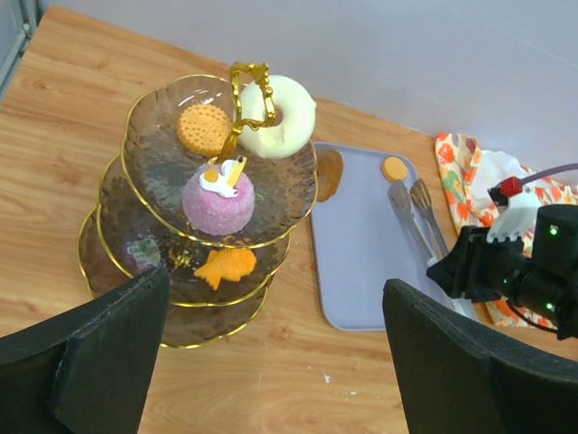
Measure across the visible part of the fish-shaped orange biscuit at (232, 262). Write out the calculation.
True span ≈ 6.1 cm
Edges: (197, 277), (253, 254)
Span in pixels = √((253 - 197)² + (277 - 254)²) = 61 px
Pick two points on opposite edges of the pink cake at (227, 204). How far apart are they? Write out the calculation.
True span ≈ 5.4 cm
Edges: (182, 192), (253, 211)
Span in pixels = √((253 - 182)² + (211 - 192)²) = 73 px
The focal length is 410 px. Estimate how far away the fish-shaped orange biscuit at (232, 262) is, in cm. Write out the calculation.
Depth = focal length × true span / span in pixels = 410 × 6.1 / 61 = 41.0 cm
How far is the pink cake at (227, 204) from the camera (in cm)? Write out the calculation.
Depth = focal length × true span / span in pixels = 410 × 5.4 / 73 = 30.3 cm
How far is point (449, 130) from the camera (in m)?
0.790
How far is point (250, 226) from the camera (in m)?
0.329
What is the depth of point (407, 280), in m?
0.650
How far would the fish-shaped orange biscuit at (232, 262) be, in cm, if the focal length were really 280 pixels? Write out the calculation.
Depth = focal length × true span / span in pixels = 280 × 6.1 / 61 = 28.0 cm
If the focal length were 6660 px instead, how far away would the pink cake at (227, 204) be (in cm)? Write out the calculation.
Depth = focal length × true span / span in pixels = 6660 × 5.4 / 73 = 492.7 cm
